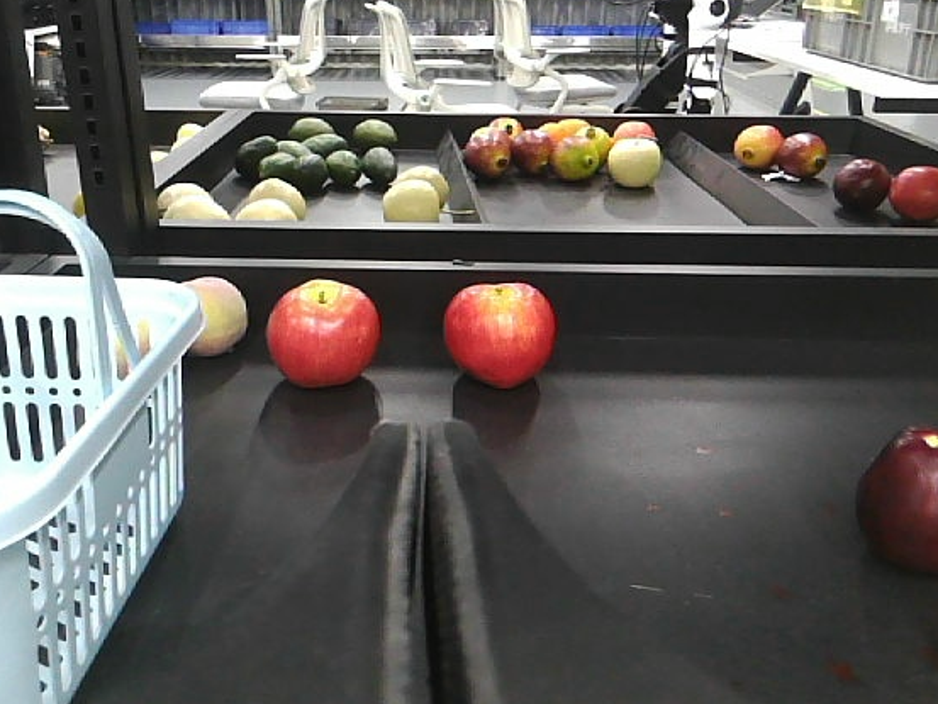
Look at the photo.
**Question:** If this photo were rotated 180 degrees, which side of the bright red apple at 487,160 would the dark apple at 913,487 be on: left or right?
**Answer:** Left

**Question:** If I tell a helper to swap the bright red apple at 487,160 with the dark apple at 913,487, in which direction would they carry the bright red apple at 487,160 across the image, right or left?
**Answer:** Right

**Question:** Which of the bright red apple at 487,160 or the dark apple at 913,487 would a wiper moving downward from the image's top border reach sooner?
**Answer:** The bright red apple

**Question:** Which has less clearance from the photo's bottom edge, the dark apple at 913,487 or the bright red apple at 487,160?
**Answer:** The dark apple

